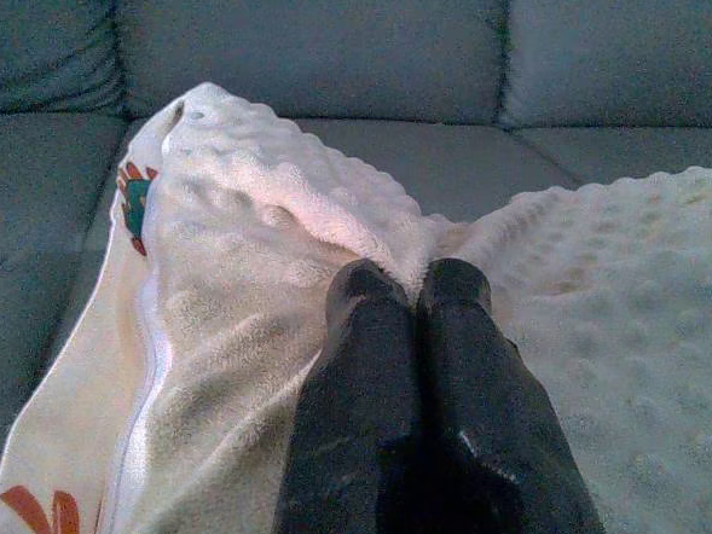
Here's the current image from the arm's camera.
What's the spatial distance between the pillow at (270, 214) and the spot at (562, 367)?
7.9 cm.

The spot at (122, 36) or the spot at (281, 373), farther from camera?
The spot at (122, 36).

Depth reading at the pillow at (270, 214)?
12.9 cm.

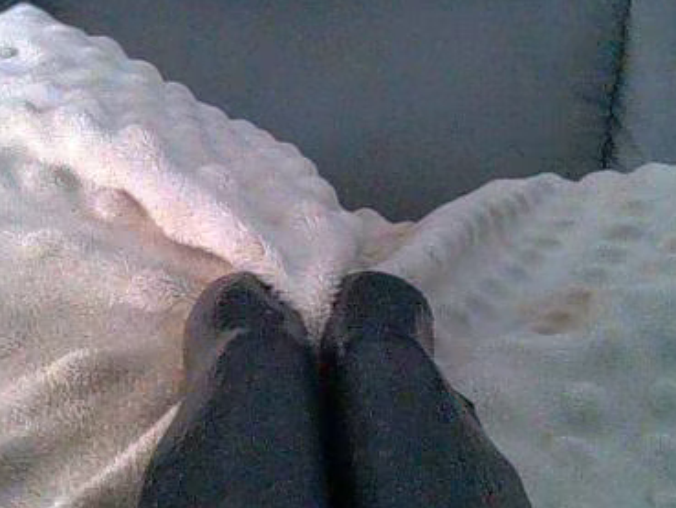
What's the spatial distance between the pillow at (119, 241) and the spot at (647, 375)?
8.4 cm.

The pillow at (119, 241) or the spot at (466, 263), farther from camera?
The spot at (466, 263).

Depth reading at the spot at (295, 468)?
6.0 cm.

